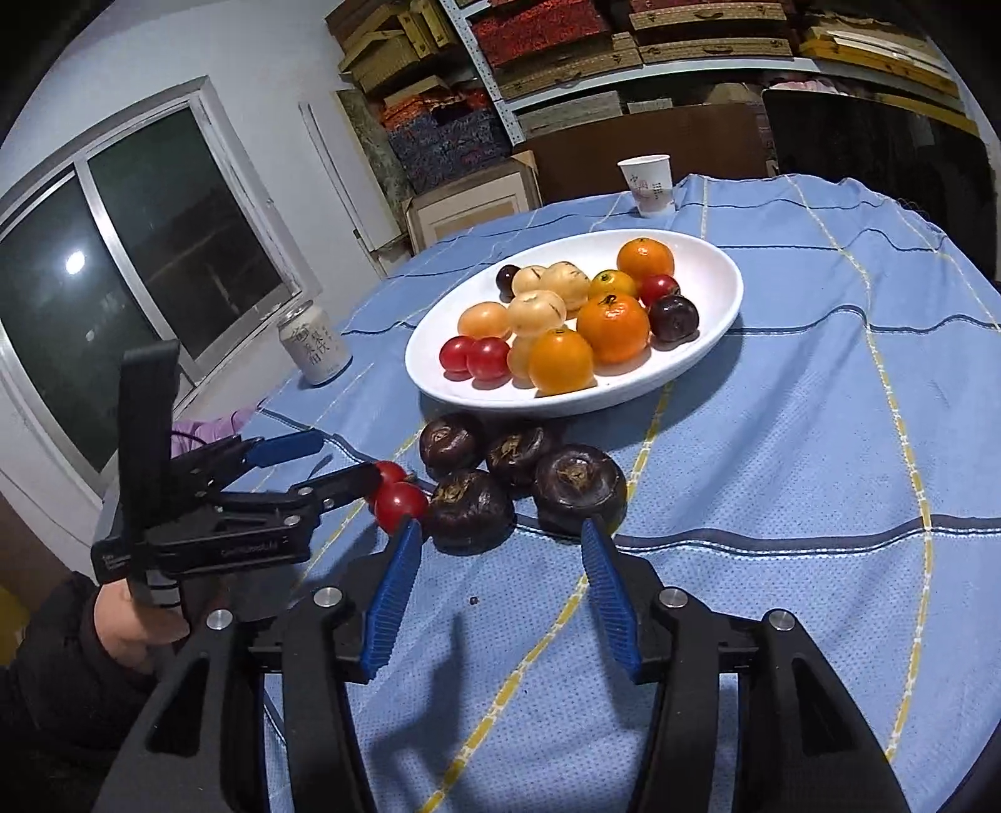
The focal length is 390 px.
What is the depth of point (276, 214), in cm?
112.6
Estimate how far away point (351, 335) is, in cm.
50.7
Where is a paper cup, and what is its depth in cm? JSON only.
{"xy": [648, 173], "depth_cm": 39.6}
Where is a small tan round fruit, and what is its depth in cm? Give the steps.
Location: (537, 311)
Opposite edges: (508, 321), (563, 303)
Apparent size = sqrt((563 - 508)**2 + (321 - 303)**2) = 58 px
Actual size ~ 4.1 cm
Depth = focal length * actual size / apparent size = 390 * 4.1 / 58 = 27.6 cm
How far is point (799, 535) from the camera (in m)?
0.119
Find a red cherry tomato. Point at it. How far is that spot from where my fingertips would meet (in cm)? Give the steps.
Where the fingertips would meet: pixel (506, 533), depth ~ 12.9 cm
Red cherry tomato: pixel (488, 357), depth ~ 24.9 cm
Ahead = object depth - fingertip depth = 24.9 - 12.9 = 12.0 cm
Right of the fingertips ~ -1.1 cm
Down from the fingertips ~ -8.2 cm
Distance = sqrt(ahead**2 + right**2 + down**2) = sqrt(12.0**2 + (-1.1)**2 + (-8.2)**2) = 14.6 cm
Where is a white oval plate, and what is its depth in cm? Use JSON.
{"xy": [707, 275], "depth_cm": 24.5}
